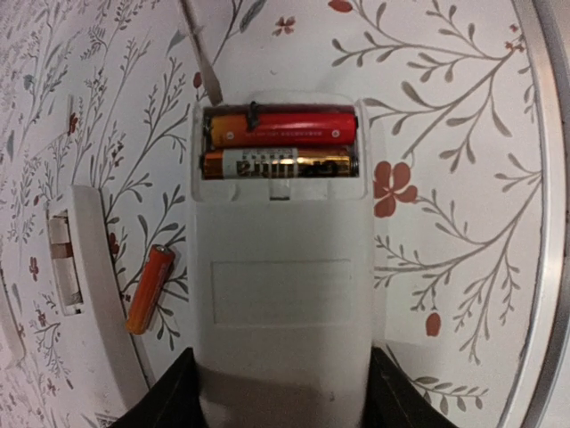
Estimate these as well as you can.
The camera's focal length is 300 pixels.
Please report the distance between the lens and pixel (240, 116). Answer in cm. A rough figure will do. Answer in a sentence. The depth is 9 cm.
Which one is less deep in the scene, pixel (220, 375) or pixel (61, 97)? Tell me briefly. Looks like pixel (220, 375).
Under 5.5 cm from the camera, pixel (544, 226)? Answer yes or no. no
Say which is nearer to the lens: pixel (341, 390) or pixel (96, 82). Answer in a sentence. Pixel (341, 390) is nearer.
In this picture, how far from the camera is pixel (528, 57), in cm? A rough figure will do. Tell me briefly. 8 cm, roughly.
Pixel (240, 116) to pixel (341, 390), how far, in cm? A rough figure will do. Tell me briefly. Best guess: 9 cm.
